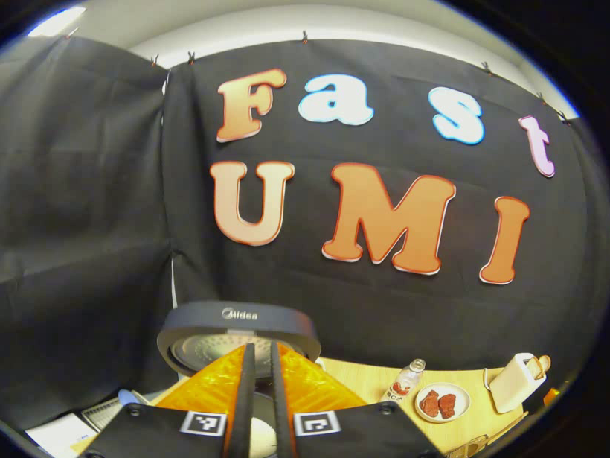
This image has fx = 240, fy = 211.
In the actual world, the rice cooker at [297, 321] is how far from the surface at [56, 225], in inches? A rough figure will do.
The distance is about 28 in.
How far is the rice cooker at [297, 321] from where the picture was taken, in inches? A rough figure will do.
10 in, roughly.
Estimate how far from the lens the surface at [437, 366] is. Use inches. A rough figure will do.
22 in from the camera.
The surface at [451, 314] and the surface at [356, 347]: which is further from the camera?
Looks like the surface at [356, 347].
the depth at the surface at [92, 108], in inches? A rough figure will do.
19 in, roughly.
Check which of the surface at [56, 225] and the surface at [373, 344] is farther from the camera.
The surface at [373, 344] is deeper.
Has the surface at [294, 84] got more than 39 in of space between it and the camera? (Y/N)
N
